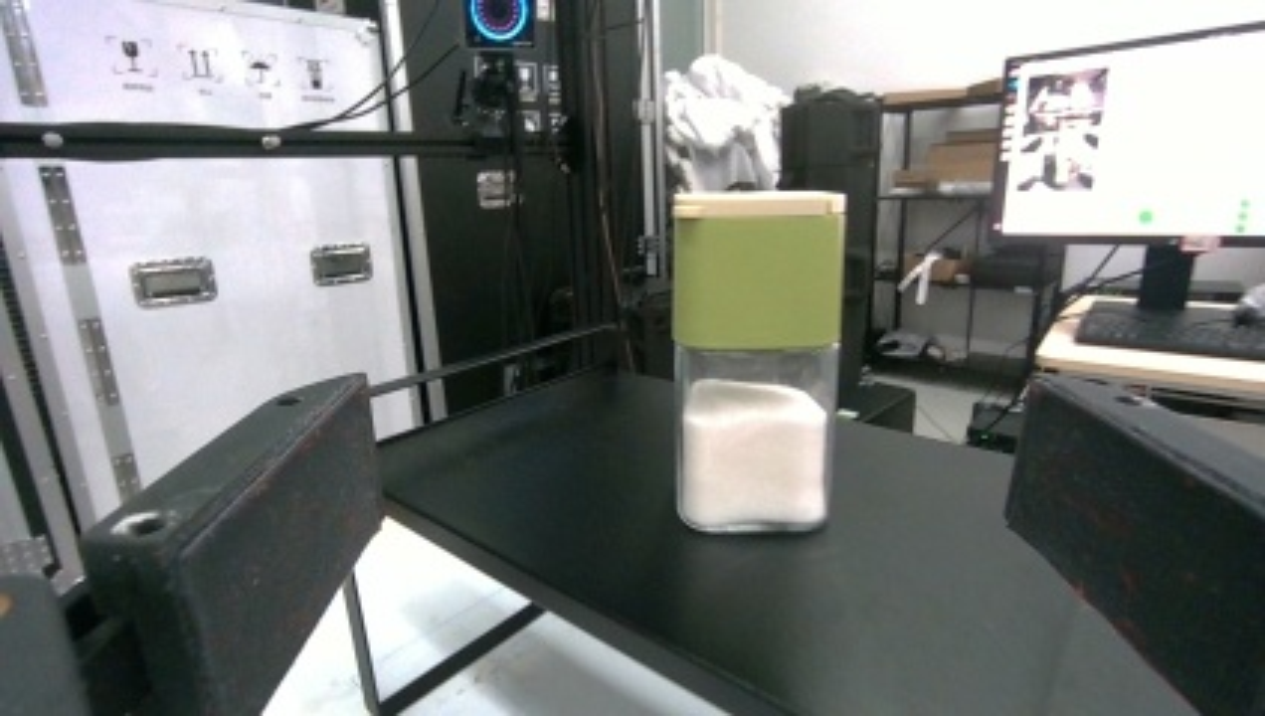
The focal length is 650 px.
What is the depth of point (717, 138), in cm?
264.6
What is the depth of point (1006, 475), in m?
0.28
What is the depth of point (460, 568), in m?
0.49
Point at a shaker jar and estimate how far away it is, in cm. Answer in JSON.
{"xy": [756, 380], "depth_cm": 23.0}
